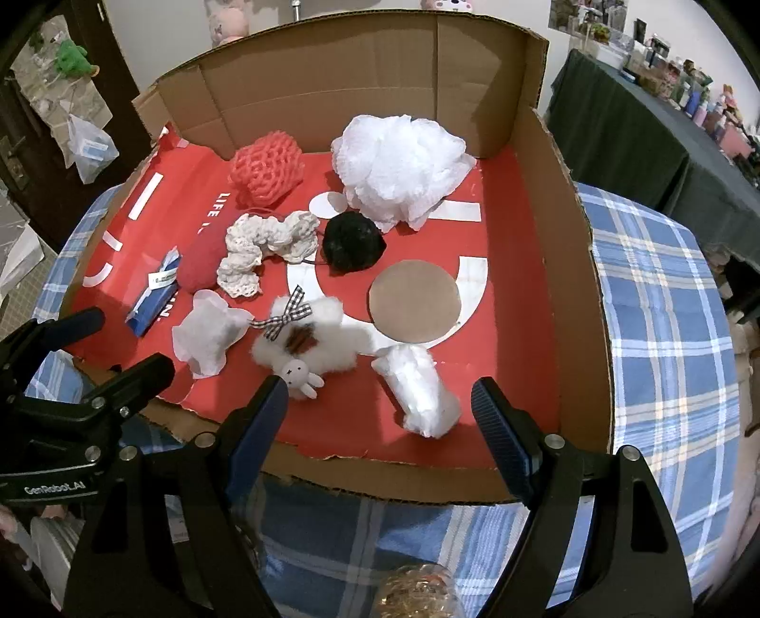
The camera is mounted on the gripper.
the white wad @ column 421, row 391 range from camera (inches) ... 5.3
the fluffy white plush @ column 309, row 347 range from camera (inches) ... 6.3
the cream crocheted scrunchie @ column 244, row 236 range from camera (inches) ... 6.3
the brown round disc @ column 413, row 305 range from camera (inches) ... 6.8
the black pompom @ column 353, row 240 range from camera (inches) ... 6.7
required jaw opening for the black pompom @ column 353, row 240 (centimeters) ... 3.9
